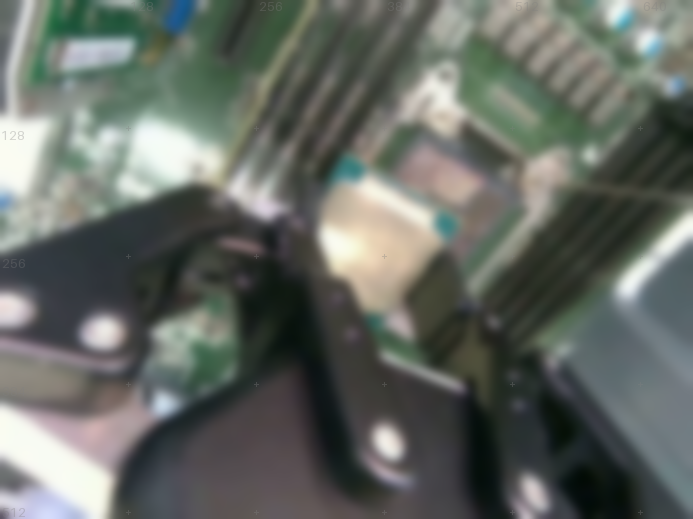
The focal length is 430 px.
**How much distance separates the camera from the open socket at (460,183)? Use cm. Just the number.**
16.8

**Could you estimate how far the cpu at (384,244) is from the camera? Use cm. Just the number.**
14.1

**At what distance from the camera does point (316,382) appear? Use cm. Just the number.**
7.1

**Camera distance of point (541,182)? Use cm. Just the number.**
16.6

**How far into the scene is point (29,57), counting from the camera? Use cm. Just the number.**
8.3

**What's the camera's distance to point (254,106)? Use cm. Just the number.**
15.5

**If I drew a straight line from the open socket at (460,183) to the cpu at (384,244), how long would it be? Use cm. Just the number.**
4.9

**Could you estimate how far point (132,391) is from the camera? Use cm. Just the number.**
6.2

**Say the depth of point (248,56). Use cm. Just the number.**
14.8

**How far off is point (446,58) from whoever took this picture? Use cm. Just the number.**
15.1

